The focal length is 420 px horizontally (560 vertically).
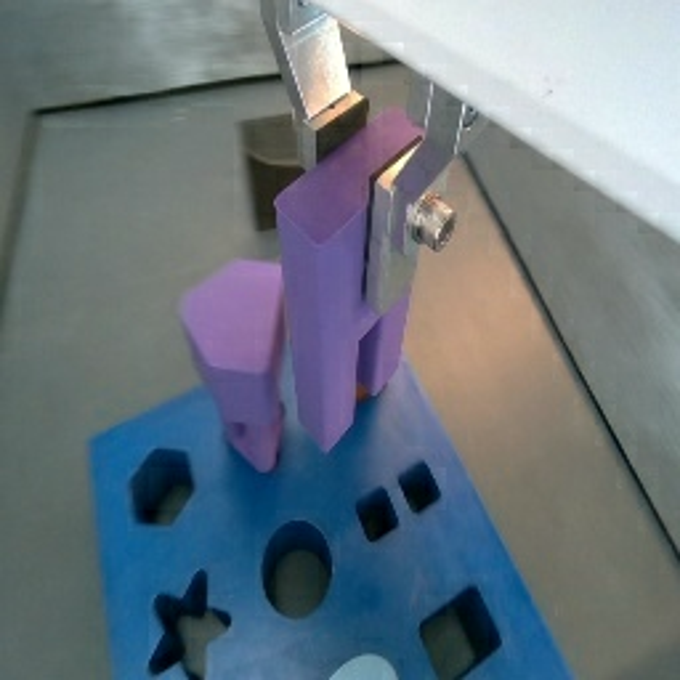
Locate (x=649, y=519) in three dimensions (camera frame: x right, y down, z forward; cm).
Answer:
(24.8, 10.3, 32.2)

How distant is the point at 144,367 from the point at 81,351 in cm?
6.2

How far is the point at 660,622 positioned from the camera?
28.9cm

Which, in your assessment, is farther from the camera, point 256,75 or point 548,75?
point 256,75

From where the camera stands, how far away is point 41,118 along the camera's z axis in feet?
1.74

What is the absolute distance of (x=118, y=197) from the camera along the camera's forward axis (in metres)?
0.47

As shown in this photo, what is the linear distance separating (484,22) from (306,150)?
7.8cm

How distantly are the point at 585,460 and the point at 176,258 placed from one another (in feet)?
1.33

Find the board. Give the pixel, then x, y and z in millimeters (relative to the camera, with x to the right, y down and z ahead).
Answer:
(160, 572), at (-102, 103, 247)

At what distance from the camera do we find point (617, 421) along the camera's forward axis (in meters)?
0.35

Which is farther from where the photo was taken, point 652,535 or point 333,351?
point 652,535

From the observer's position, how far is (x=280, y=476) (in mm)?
276

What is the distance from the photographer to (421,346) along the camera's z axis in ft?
1.28

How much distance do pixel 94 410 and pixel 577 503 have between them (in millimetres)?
399

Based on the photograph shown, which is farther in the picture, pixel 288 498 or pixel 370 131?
pixel 288 498

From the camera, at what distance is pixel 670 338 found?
1.109ft

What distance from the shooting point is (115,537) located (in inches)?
10.03

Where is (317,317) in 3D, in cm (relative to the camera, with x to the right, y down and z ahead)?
(-0.5, -0.7, 14.3)
